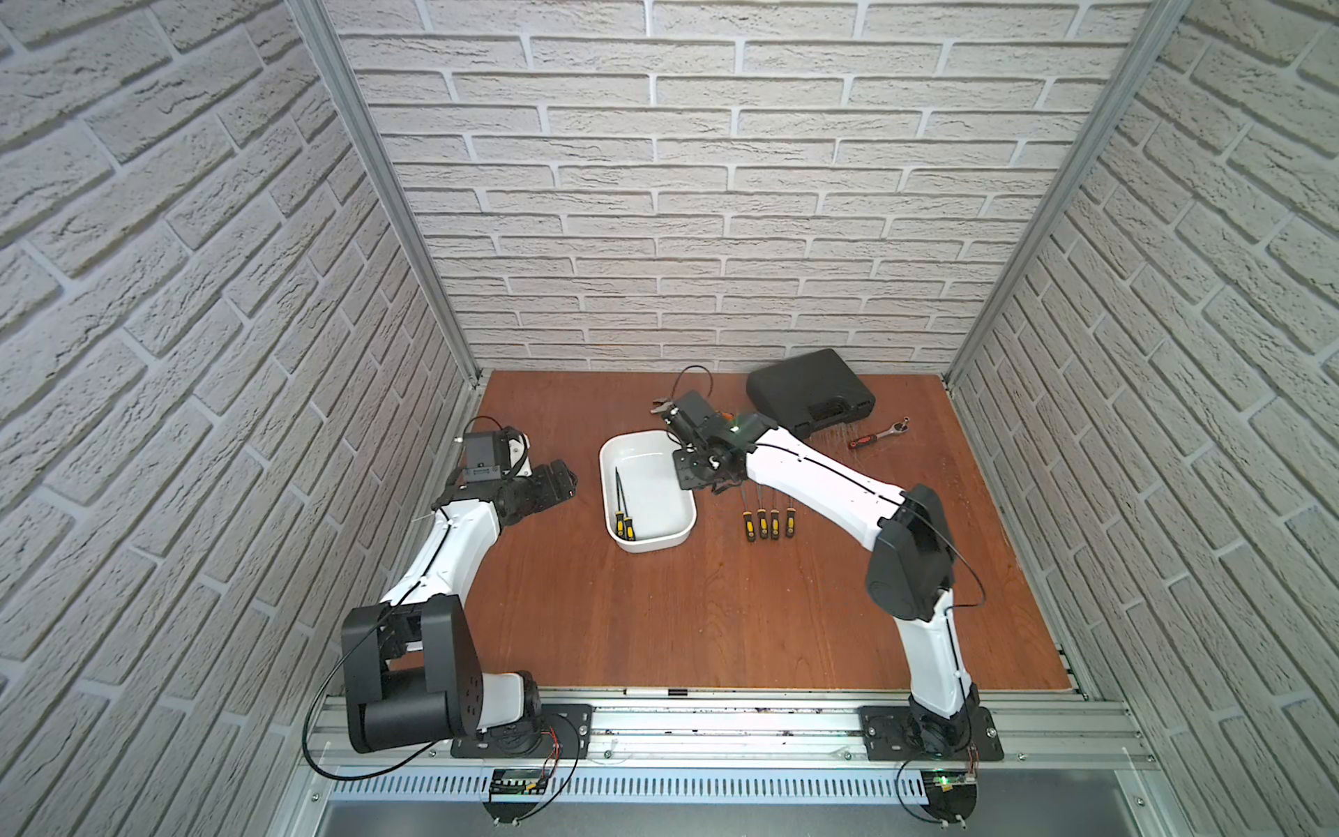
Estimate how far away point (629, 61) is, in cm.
76.3
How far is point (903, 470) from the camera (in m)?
1.068
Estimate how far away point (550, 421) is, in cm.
114.9
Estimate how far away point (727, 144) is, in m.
0.860
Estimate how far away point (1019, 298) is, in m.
1.036
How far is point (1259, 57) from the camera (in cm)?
59.4
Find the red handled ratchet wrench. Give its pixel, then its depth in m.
(899, 427), 1.115 m
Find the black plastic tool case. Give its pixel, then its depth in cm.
(826, 390), 114.8 cm
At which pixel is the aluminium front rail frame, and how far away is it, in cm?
(731, 753), 75.0 cm
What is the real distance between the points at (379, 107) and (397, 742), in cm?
90.8
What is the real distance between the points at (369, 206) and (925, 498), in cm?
98.1
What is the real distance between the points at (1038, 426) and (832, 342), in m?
0.451
